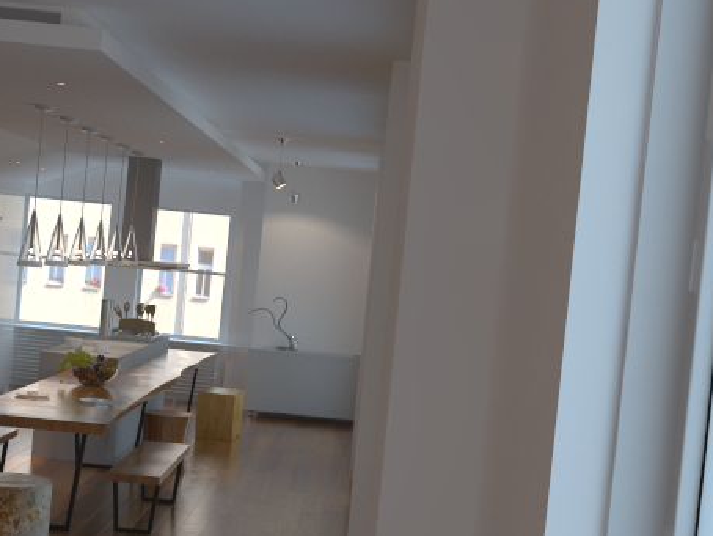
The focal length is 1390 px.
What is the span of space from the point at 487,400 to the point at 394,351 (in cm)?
13

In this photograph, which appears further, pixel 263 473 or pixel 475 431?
pixel 263 473

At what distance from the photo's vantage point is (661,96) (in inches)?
45.8

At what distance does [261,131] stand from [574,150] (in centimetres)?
993

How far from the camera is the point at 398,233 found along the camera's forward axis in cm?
221

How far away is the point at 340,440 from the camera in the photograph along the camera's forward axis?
13497 mm

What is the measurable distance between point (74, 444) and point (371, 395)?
494 cm

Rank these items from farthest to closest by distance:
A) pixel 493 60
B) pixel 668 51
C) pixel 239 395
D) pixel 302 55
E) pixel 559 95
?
pixel 239 395 → pixel 302 55 → pixel 493 60 → pixel 559 95 → pixel 668 51

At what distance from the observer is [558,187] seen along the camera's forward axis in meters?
1.31

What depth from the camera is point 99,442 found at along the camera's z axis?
1084cm

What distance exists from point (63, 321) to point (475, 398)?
1446 centimetres

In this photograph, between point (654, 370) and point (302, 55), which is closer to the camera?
point (654, 370)

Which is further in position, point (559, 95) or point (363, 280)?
point (363, 280)

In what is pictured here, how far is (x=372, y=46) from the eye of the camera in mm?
6131

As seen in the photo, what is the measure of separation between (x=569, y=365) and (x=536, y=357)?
6.8 inches

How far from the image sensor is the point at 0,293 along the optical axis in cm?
1452

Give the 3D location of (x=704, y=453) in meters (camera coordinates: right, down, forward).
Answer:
(0.28, 0.15, 1.13)

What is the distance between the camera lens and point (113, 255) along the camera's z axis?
11438 mm

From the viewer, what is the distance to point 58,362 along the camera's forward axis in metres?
10.8

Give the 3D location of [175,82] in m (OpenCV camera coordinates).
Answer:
(-1.07, -1.09, 8.27)

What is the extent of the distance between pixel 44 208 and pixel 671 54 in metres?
15.2

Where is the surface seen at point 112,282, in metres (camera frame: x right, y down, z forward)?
(-2.75, 0.16, 15.71)

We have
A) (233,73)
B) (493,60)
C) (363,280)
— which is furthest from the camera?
(363,280)
